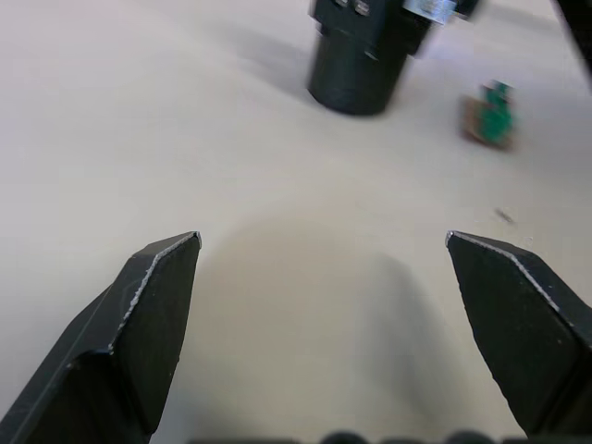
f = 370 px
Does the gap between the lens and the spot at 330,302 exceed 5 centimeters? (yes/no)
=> Yes.
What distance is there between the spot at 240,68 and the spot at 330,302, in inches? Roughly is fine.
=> 6 inches
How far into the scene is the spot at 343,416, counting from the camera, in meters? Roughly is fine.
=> About 0.09 meters.
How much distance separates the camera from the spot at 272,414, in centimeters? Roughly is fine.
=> Roughly 9 centimeters.
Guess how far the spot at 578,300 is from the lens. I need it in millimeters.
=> It's about 64 millimeters away.
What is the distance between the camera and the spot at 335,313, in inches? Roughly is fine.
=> Maybe 4 inches.
